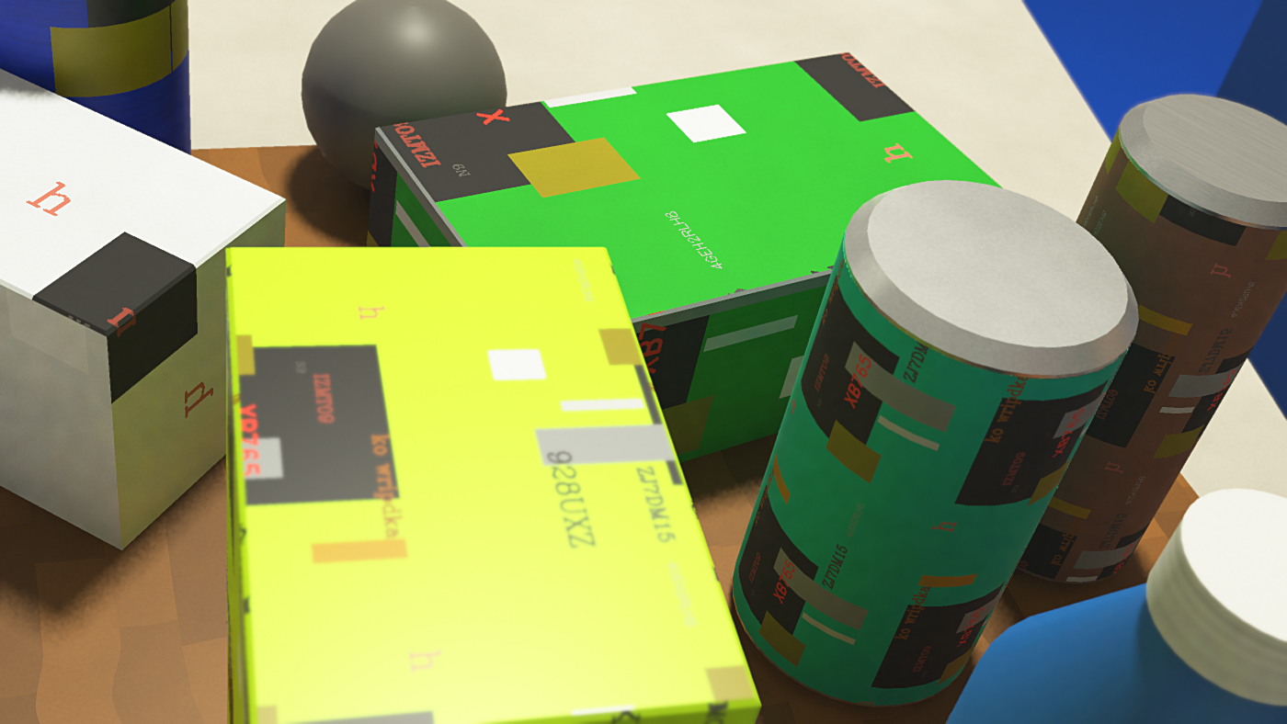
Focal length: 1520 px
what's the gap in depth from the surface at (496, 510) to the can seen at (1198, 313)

5.9 inches.

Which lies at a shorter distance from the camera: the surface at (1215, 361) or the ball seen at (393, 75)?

The surface at (1215, 361).

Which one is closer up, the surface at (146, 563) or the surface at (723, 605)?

The surface at (723, 605).

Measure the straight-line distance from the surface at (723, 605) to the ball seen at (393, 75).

11.8 inches.

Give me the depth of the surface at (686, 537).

8.4 inches.

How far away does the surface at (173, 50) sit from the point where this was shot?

16.5 inches.

